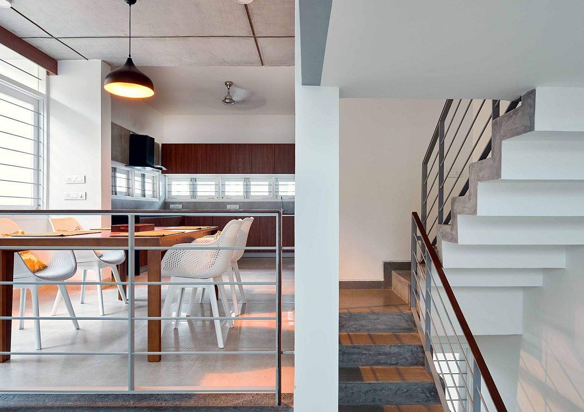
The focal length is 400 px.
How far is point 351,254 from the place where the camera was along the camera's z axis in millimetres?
4326

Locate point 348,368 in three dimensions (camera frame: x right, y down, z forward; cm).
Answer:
(45, 130, 314)

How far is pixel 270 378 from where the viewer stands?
7.36 feet

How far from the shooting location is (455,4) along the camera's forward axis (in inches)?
47.5

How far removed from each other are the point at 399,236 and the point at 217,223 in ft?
14.9

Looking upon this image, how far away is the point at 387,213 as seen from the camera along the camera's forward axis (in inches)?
171

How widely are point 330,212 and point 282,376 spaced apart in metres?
1.04

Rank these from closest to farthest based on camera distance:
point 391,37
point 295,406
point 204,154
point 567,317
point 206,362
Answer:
point 391,37
point 295,406
point 206,362
point 567,317
point 204,154

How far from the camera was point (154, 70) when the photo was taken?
5724 mm

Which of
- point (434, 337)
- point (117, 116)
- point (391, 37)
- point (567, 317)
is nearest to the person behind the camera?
point (391, 37)

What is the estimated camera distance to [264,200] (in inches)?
325

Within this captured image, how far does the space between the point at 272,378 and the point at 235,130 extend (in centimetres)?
659

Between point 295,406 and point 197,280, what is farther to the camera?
point 197,280

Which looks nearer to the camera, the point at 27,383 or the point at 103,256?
the point at 27,383

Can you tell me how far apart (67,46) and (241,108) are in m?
3.65

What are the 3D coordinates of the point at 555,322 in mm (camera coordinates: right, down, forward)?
(2069, 917, 3048)

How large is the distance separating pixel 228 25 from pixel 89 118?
217 centimetres

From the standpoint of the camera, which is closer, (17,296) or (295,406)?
(295,406)

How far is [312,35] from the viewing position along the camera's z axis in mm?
1416

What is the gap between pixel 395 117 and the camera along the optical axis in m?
4.36

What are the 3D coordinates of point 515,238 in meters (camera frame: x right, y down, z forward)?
(1.55, 0.22, 2.71)

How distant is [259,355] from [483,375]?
134 centimetres

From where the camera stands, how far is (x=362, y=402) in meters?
2.89
